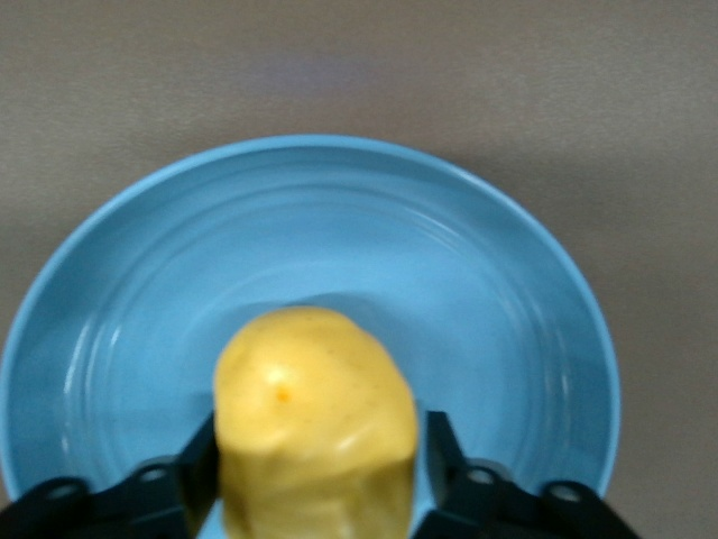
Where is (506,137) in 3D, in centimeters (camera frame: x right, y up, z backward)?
(4.9, 4.5, -14.5)

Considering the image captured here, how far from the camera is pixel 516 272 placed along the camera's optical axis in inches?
5.61

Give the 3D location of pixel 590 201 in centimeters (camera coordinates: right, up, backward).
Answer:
(8.0, 2.4, -15.1)

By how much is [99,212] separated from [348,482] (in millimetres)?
102

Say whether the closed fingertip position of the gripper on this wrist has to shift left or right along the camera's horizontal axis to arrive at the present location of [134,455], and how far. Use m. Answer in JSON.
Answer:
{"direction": "left", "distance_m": 0.069}

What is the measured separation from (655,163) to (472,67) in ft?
0.239

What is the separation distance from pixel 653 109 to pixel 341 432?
14.6cm

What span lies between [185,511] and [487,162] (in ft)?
0.432

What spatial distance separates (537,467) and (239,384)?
11.4 cm

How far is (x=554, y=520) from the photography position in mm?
97

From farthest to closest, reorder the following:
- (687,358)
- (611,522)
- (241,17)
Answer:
(687,358) → (241,17) → (611,522)

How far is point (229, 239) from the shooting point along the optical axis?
0.141 meters

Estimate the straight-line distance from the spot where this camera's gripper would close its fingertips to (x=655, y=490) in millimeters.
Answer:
136

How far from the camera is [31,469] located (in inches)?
5.27

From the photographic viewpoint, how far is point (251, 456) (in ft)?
0.370

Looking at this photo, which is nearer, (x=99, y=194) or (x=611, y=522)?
(x=611, y=522)

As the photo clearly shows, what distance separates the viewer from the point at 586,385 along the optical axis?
0.148m

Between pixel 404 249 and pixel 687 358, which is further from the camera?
pixel 687 358

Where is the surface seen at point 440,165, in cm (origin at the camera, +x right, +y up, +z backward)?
(2.3, 3.1, -12.6)

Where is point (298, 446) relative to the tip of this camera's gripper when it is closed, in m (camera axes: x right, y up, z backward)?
(-0.005, 0.015, 0.053)

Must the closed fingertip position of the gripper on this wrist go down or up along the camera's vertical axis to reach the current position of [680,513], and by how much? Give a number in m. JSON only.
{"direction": "down", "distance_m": 0.042}

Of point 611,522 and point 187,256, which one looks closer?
point 611,522

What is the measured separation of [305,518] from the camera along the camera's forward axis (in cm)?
11.2

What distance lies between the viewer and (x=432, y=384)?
6.14 inches

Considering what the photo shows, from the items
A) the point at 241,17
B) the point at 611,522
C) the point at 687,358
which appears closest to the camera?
the point at 611,522

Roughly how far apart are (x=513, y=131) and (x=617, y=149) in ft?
0.124

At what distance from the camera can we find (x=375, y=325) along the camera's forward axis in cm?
15.1
